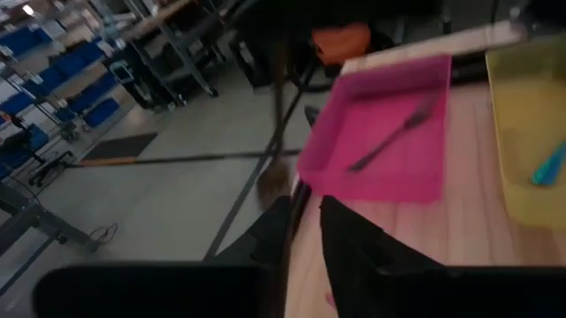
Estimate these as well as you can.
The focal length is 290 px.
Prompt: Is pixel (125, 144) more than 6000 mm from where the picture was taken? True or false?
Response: False.

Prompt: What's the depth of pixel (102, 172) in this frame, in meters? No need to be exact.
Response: 3.27 m from the camera.

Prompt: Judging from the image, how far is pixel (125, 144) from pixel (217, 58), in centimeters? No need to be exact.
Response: The distance is about 178 cm.

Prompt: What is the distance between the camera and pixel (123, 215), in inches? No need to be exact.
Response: About 93 in from the camera.

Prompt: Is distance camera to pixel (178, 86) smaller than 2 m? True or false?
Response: False.

